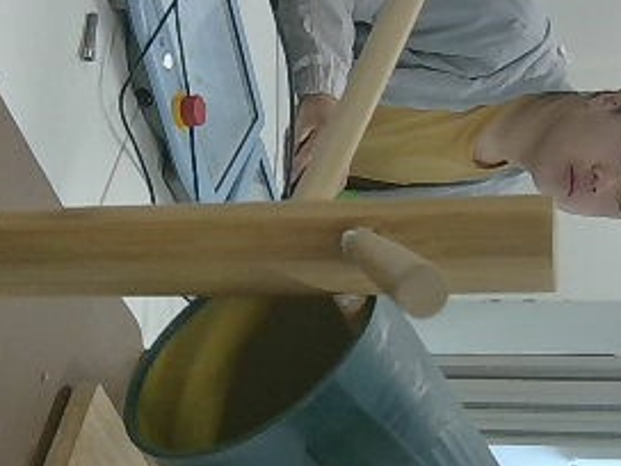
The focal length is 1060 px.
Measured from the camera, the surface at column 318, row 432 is 25.8 cm away.
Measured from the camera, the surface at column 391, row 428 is 27.2 cm away.
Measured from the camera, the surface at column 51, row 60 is 81.9 cm away.
